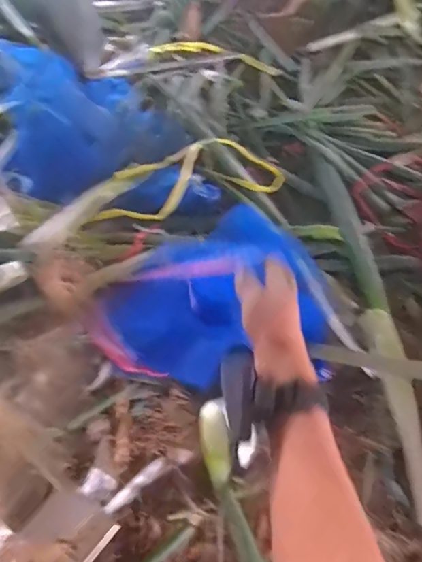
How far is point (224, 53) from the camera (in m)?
1.05
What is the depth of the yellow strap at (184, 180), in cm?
81.3
